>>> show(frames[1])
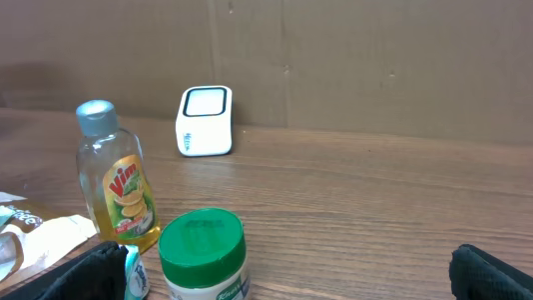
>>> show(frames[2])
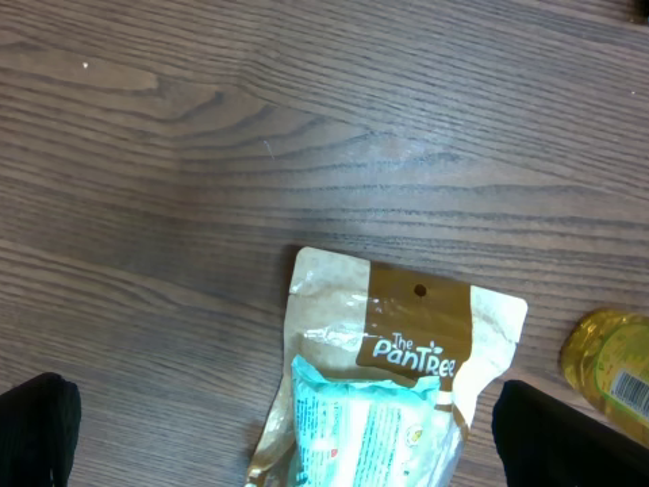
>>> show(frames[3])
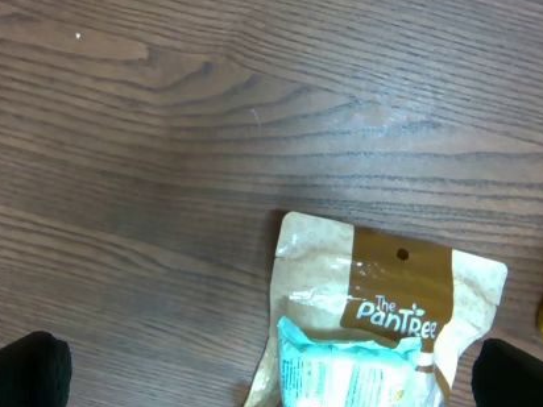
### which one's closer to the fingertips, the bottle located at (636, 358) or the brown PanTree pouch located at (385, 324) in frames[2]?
the brown PanTree pouch

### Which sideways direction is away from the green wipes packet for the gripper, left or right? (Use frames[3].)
left

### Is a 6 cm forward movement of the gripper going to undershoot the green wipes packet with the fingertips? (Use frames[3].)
yes

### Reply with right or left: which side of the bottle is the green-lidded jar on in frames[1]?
right

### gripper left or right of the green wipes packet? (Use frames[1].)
right

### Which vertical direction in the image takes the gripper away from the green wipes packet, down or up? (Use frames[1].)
up

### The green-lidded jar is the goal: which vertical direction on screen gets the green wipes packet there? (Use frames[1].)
up

